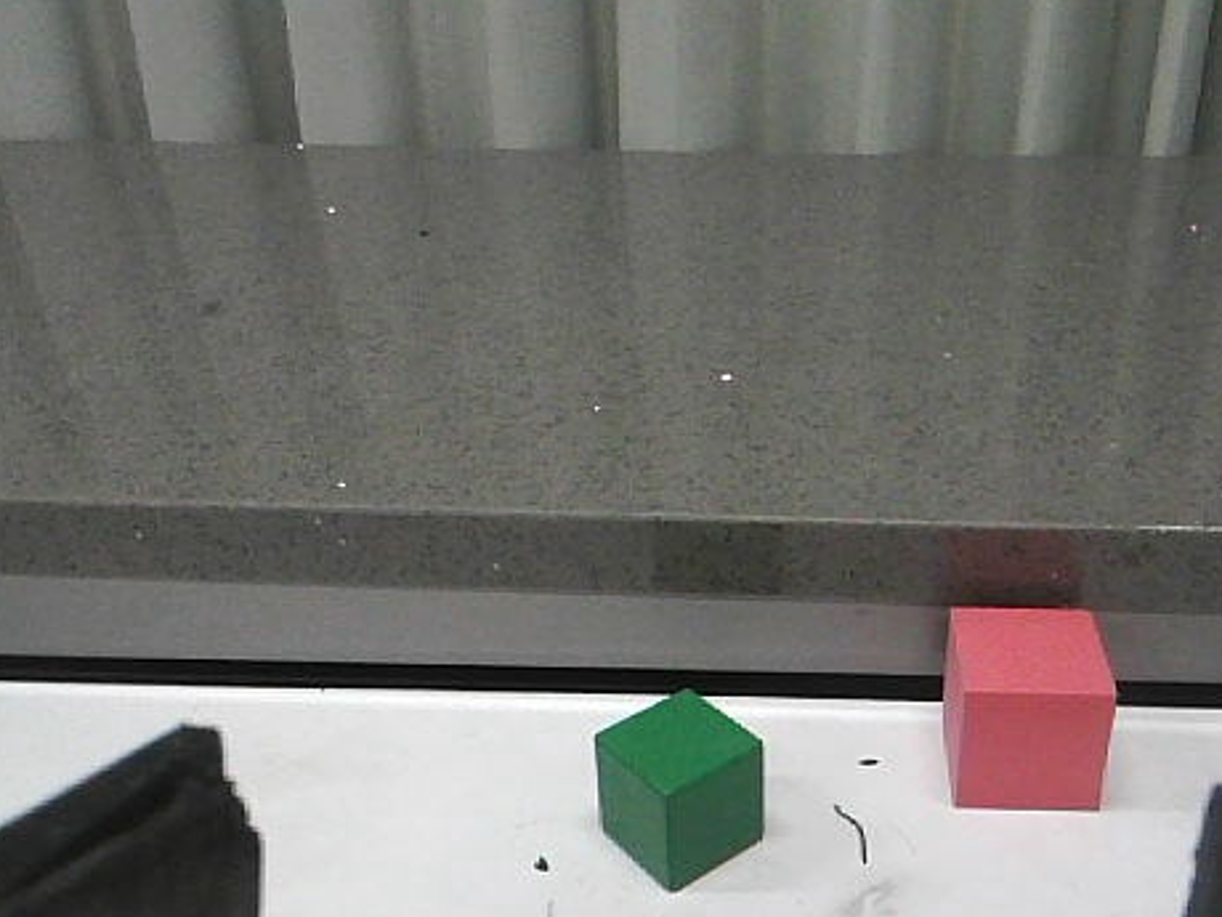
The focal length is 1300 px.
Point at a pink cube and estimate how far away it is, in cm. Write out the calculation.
Location: (1029, 679)
Endpoints: (1029, 610), (1029, 806)
Size in the image = 806 - 610 = 196 px
Physical size ≈ 8.0 cm
Distance = focal length × physical size / size in the image = 1300 × 8.0 / 196 = 53.1 cm
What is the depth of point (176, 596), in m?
0.594
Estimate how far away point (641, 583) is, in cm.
57.6
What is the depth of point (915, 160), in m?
1.071
